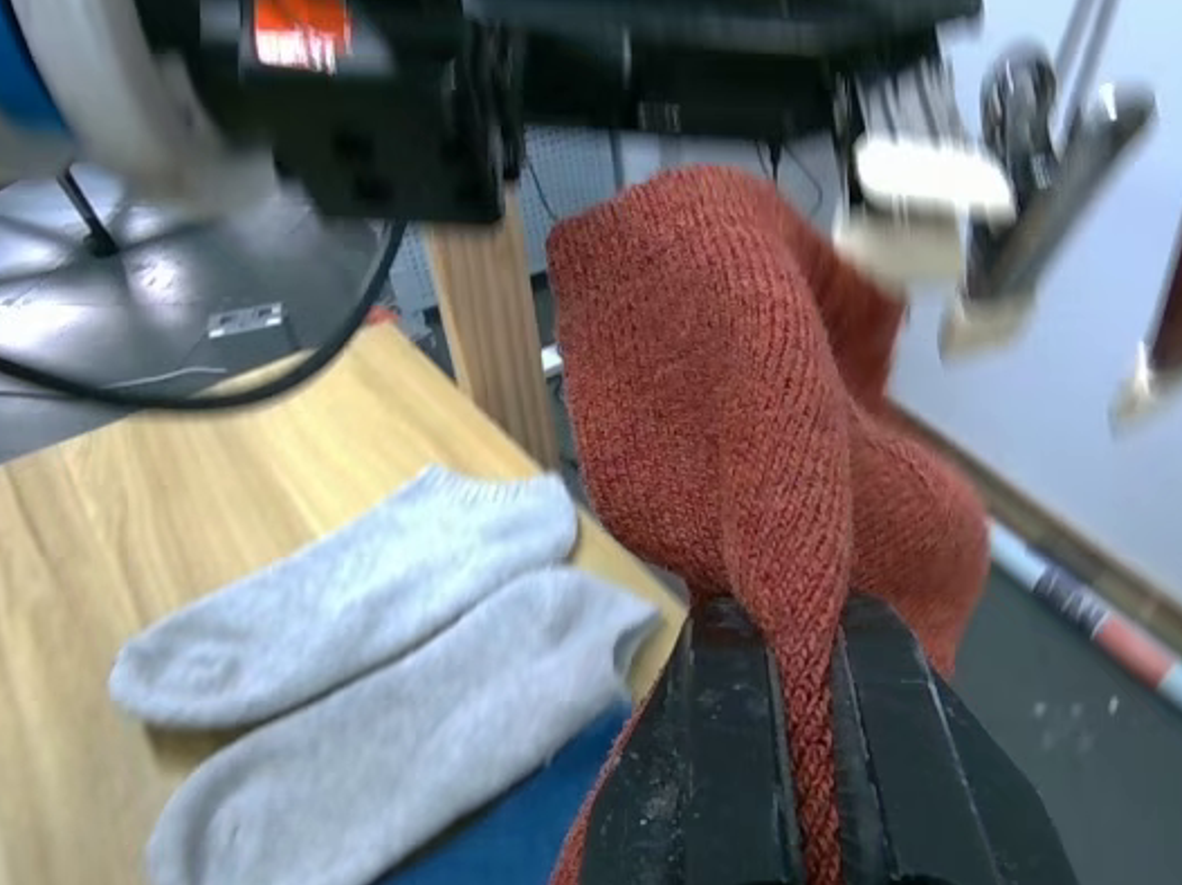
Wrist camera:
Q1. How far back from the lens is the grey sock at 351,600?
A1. Roughly 37.2 cm.

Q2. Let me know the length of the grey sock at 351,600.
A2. Roughly 19.5 cm at its longest.

